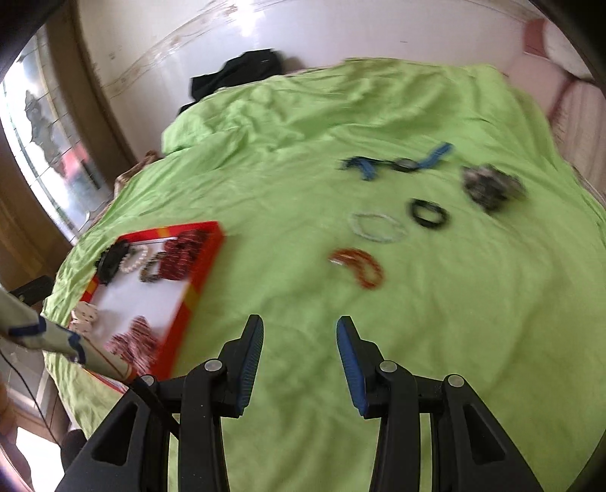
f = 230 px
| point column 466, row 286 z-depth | 7.8in |
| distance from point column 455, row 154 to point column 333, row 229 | 11.8in |
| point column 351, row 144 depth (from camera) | 16.5in |
